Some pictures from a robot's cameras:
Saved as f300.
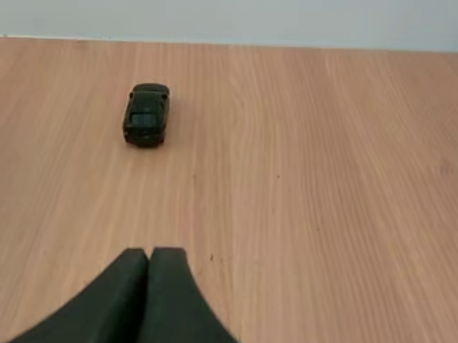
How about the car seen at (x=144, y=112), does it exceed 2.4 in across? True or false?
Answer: False
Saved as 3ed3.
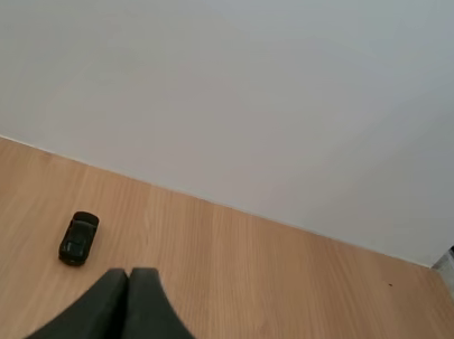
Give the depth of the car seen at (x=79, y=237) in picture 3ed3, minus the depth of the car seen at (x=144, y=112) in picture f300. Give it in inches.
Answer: 2.3 in
